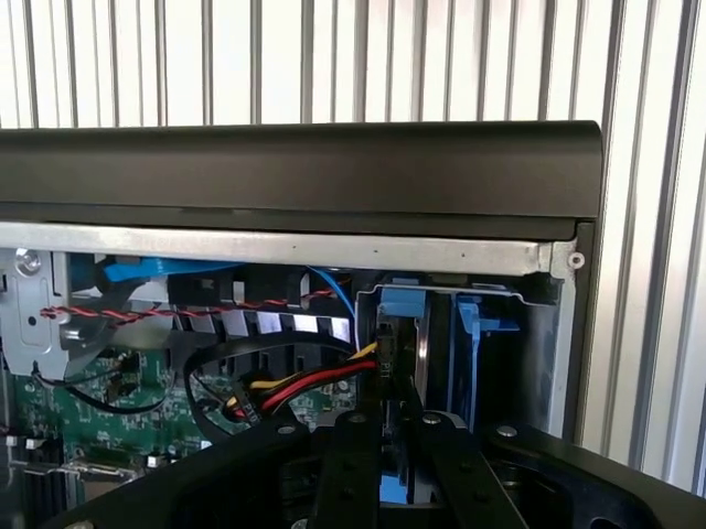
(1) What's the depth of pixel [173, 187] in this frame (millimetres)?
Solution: 156 millimetres.
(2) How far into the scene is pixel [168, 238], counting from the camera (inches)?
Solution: 6.3 inches.
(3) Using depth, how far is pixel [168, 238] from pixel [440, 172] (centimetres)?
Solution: 10.1 centimetres.
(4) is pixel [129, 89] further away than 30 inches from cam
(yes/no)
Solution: No.
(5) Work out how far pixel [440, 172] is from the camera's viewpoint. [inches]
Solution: 5.4 inches.
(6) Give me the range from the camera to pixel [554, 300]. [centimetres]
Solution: 14.5 centimetres.
